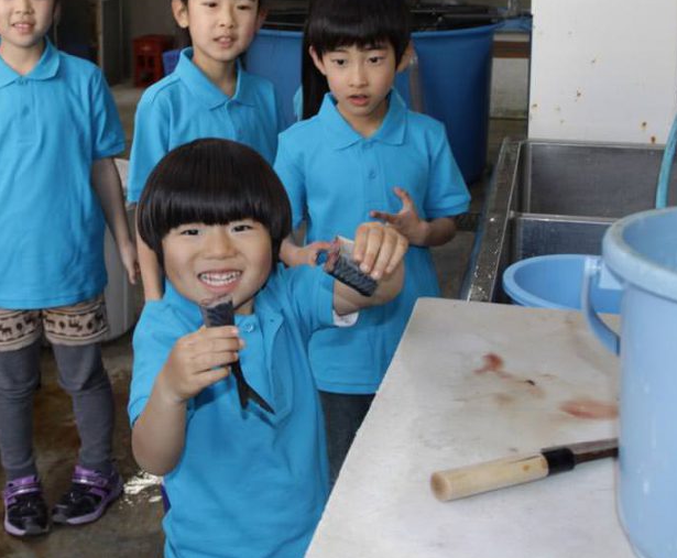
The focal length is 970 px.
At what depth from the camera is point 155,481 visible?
8.41ft

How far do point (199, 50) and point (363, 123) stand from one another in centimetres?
44

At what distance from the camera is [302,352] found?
1283mm

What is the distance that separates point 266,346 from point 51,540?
137cm

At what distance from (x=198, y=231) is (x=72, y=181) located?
3.78ft

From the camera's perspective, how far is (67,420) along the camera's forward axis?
9.51ft

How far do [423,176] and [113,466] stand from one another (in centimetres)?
123

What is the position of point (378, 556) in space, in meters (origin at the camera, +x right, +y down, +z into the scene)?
(0.03, 0.20, 0.72)

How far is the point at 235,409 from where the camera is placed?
3.99 feet

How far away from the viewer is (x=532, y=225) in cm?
213

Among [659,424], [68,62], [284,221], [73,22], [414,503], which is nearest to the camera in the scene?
[659,424]

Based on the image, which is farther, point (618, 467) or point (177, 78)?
point (177, 78)

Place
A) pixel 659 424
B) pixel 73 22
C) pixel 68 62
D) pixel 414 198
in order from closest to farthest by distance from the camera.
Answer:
pixel 659 424 → pixel 414 198 → pixel 68 62 → pixel 73 22

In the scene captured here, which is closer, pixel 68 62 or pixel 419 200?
pixel 419 200

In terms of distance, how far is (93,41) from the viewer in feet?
27.5

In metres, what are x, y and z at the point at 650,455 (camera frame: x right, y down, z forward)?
(0.21, 0.12, 0.67)

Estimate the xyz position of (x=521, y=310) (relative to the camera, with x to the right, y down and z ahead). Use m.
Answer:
(0.22, 0.04, 1.18)

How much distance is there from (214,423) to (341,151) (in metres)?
0.73

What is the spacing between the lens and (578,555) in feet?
2.35

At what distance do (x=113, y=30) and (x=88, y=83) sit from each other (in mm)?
6842

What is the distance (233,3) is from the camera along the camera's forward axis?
79.0 inches

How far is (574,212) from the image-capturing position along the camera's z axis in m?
2.50
